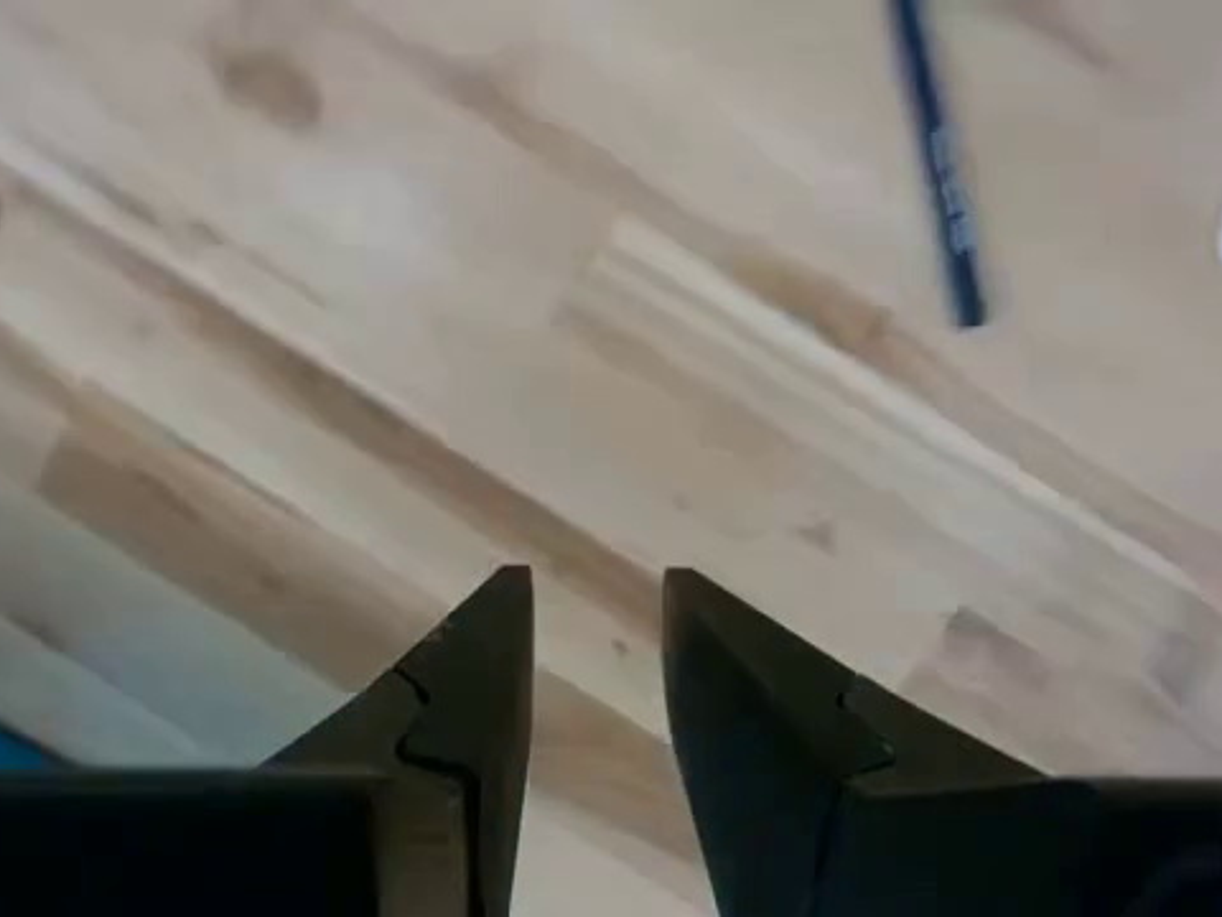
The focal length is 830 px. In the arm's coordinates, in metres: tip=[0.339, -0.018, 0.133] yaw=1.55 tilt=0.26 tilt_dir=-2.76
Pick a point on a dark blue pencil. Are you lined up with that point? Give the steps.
Dark blue pencil: at (940, 149)
Where the gripper would land: (619, 473)
Offset right in the picture ≈ 0.091 m
Offset up in the picture ≈ 0.095 m
Picture right, in the arm's axes = (cos(yaw), sin(yaw)) = (cos(1.55), sin(1.55)) = (0.021, 1.000)
Picture up, in the arm's axes = (-sin(yaw), cos(yaw)) = (-1.000, 0.021)
Move = offset right × picture right + offset up × picture up = 0.091 × (0.021, 1.000) + 0.095 × (-1.000, 0.021) = (-0.093, 0.093) m
Target = tip + move = (0.339, -0.018) + (-0.093, 0.093) = (0.246, 0.075) m
Distance to move = √((-0.093)² + 0.093²) = 0.132 m
Lined up (within 0.02 m)? 0.132 ≥ 0.02, so no
